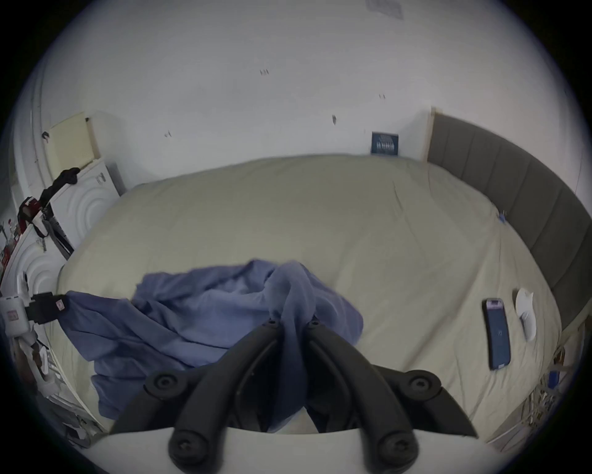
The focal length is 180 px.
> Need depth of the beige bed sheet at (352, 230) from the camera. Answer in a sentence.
The beige bed sheet at (352, 230) appears at a camera distance of 375 mm.
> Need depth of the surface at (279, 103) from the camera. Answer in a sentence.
The surface at (279, 103) appears at a camera distance of 721 mm.
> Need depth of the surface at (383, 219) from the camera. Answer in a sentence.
The surface at (383, 219) appears at a camera distance of 394 mm.
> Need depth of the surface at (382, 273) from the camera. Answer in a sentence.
The surface at (382, 273) appears at a camera distance of 288 mm.
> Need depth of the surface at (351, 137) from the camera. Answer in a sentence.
The surface at (351, 137) appears at a camera distance of 839 mm.
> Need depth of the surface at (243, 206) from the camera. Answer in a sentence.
The surface at (243, 206) appears at a camera distance of 485 mm.
